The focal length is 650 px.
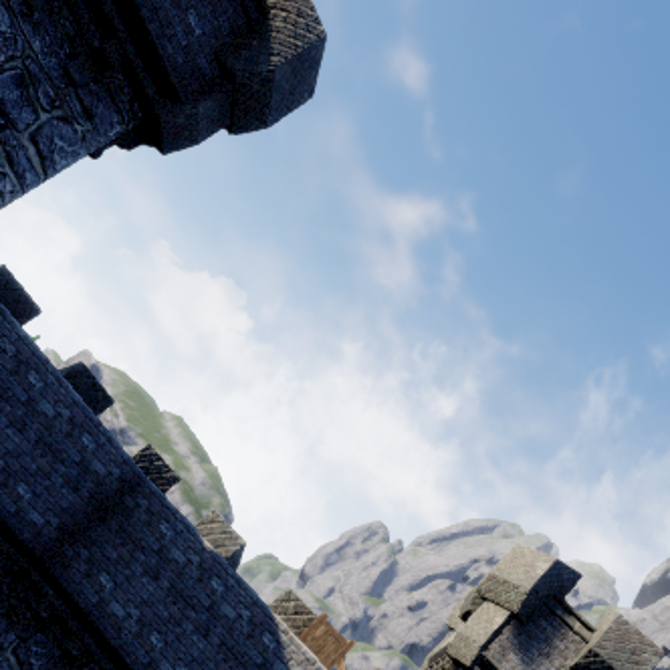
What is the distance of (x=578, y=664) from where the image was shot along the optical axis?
14.6 meters

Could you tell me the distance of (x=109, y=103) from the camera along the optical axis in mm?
10725

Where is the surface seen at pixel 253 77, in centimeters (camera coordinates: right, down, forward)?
(-132, -390, 1118)

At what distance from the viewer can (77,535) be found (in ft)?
40.3

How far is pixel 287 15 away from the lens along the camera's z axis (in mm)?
11709

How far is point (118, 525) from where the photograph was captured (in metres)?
12.4

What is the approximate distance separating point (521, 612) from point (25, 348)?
505 inches

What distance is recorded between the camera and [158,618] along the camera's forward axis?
1141cm

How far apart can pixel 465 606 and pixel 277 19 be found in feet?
51.4

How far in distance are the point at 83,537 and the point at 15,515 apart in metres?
1.35

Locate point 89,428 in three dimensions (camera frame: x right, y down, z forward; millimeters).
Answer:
(-4858, 1950, 12497)

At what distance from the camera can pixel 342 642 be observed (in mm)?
14816

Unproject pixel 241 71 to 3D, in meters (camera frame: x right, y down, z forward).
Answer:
(-1.50, -3.95, 11.07)

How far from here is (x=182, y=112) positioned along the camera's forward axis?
10.9 meters

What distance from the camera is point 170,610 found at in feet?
37.7
